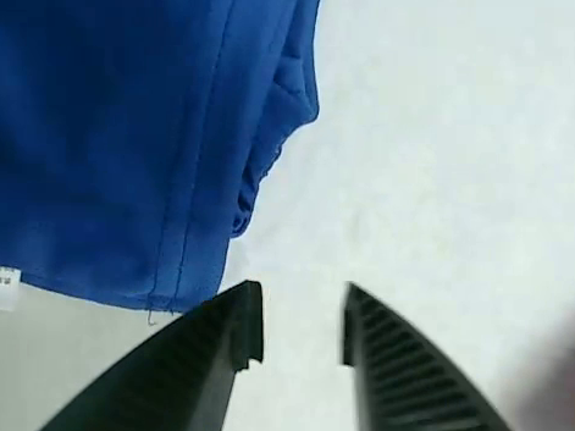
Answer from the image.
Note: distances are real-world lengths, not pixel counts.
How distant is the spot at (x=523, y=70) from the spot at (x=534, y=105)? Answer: 1.1 centimetres
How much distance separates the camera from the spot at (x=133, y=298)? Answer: 17.1 centimetres
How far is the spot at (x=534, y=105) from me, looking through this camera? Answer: 17.1 centimetres
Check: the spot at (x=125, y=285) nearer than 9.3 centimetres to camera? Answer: No
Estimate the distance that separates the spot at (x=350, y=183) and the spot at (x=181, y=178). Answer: 5.3 centimetres
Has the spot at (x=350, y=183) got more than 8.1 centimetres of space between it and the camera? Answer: Yes
